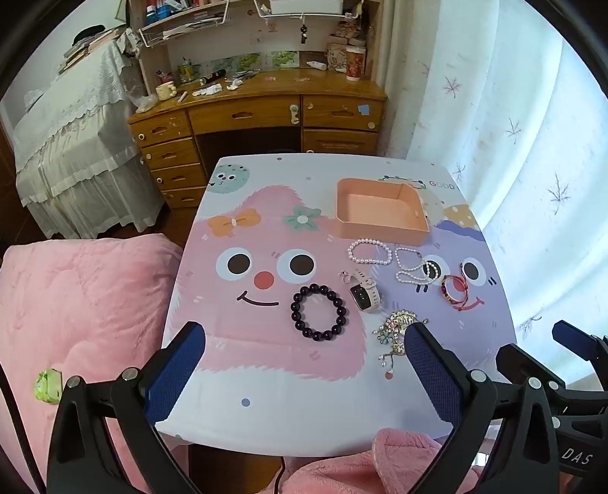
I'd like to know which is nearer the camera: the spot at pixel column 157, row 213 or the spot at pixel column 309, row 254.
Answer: the spot at pixel column 309, row 254
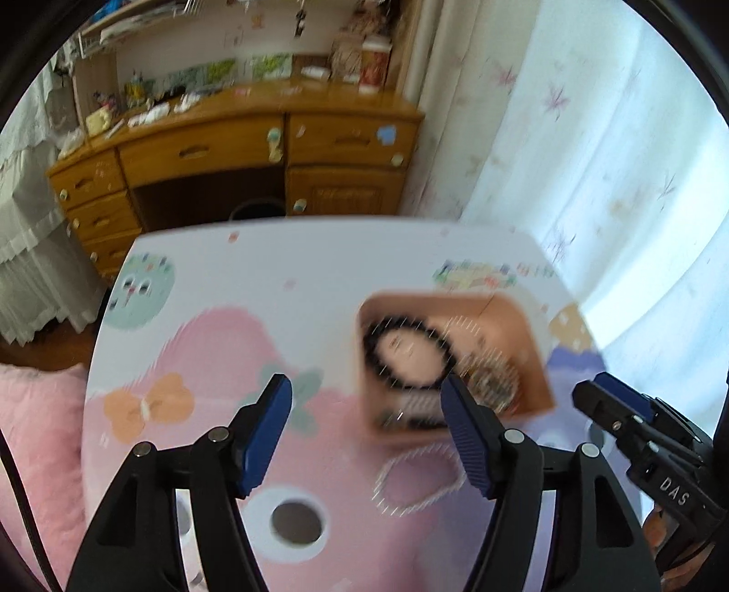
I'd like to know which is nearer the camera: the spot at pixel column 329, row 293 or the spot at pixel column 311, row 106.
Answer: the spot at pixel column 329, row 293
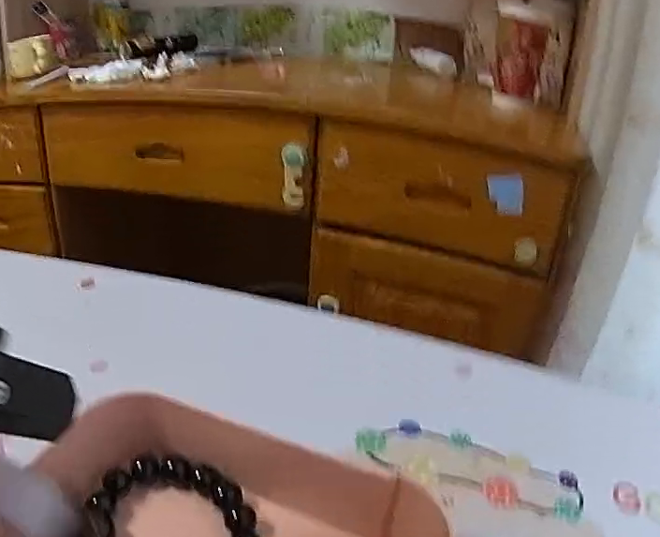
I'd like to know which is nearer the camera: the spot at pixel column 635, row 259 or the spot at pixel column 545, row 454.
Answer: the spot at pixel column 545, row 454
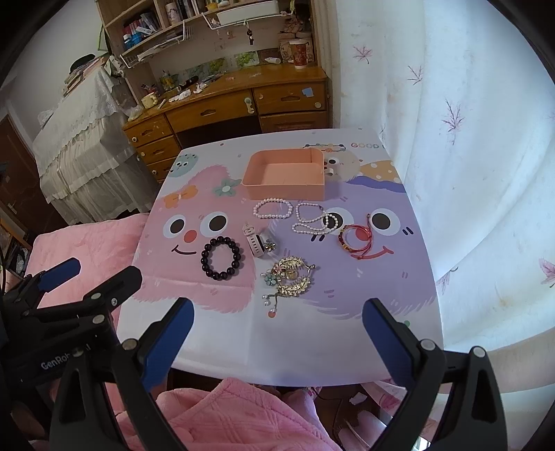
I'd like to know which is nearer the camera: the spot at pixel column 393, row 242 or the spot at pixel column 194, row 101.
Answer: the spot at pixel column 393, row 242
